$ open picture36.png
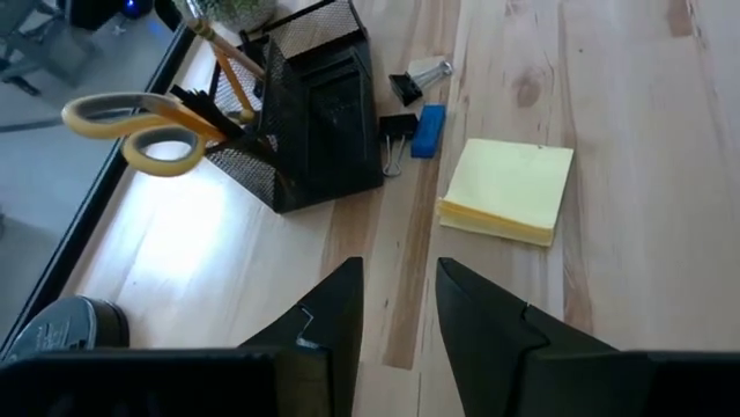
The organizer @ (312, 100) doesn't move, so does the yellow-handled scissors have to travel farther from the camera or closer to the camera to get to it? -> Farther
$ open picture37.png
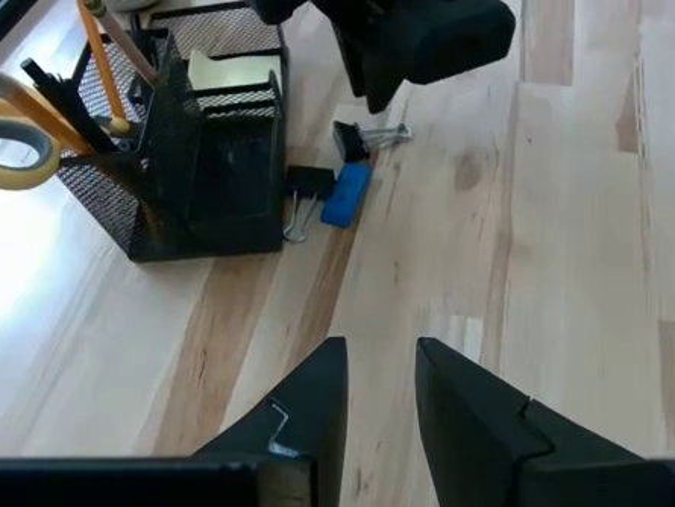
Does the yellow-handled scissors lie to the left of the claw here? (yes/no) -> Yes
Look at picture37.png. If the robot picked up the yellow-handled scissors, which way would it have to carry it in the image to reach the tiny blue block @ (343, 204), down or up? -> Down
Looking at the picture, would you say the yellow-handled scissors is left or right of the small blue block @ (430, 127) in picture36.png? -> Left
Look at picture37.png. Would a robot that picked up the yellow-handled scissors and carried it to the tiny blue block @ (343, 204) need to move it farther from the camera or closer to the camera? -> Farther
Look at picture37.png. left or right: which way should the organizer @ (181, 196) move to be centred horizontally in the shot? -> Right
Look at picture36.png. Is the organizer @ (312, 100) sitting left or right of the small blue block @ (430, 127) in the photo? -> Left
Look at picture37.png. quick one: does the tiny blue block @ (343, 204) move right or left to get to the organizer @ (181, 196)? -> Left
